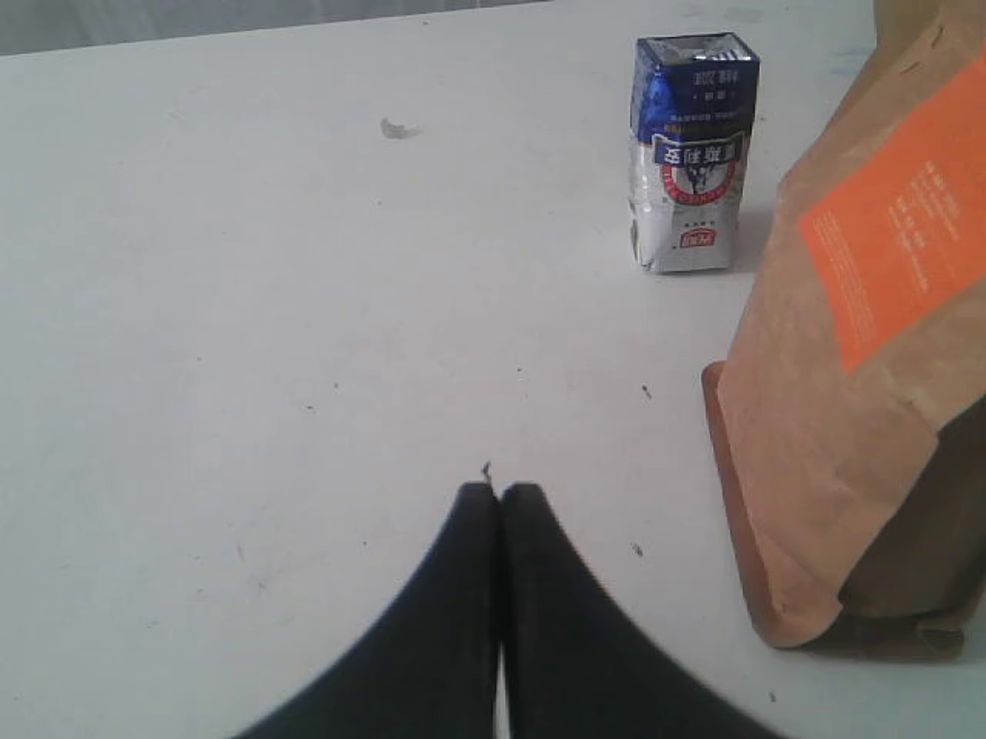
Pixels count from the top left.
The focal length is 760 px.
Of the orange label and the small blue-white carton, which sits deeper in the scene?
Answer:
small blue-white carton
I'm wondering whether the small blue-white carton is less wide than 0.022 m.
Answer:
No.
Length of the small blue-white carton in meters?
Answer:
0.105
